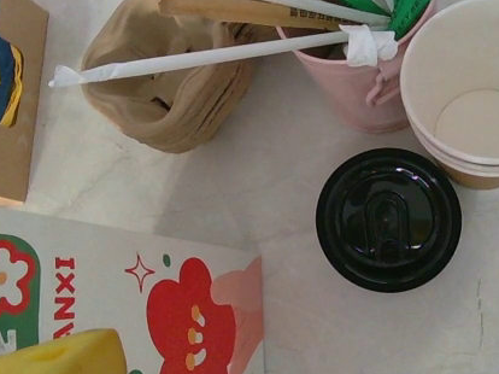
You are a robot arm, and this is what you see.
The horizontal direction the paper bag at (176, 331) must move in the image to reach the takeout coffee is right.
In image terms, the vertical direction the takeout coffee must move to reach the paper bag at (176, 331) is down.
